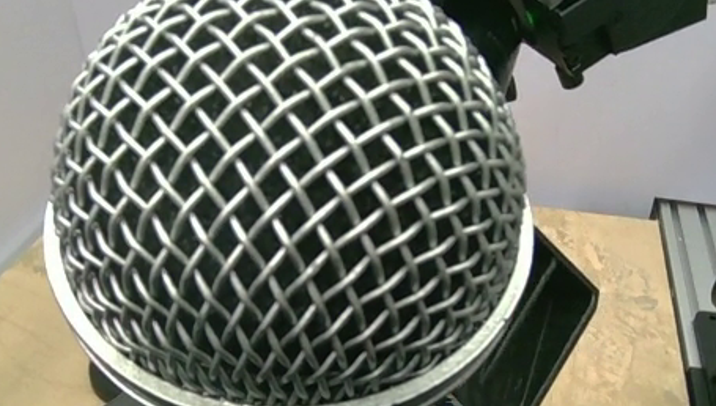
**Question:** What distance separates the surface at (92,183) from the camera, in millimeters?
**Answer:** 72

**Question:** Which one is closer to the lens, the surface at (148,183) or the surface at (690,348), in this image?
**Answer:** surface at (148,183)

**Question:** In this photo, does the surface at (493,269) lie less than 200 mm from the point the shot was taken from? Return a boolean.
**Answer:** true

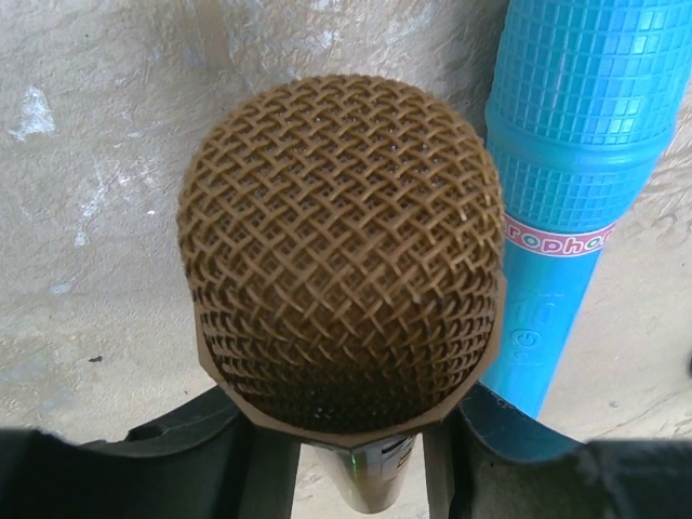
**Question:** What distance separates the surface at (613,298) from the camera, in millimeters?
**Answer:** 209

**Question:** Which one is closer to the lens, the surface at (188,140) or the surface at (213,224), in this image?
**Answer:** surface at (213,224)

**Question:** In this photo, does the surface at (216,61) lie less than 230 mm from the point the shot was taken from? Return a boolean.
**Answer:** true

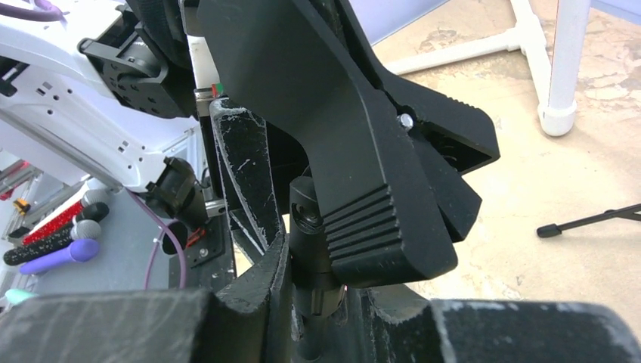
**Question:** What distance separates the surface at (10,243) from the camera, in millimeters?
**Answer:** 1016

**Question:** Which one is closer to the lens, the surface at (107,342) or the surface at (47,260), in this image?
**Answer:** surface at (107,342)

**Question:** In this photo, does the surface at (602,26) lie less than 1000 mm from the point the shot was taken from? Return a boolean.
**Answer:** true

